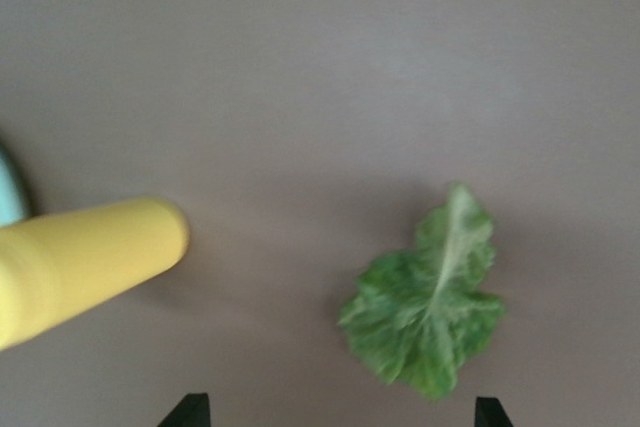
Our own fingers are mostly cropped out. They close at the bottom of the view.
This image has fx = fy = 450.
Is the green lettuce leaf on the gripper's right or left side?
right
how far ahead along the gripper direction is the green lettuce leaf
~18.3 centimeters
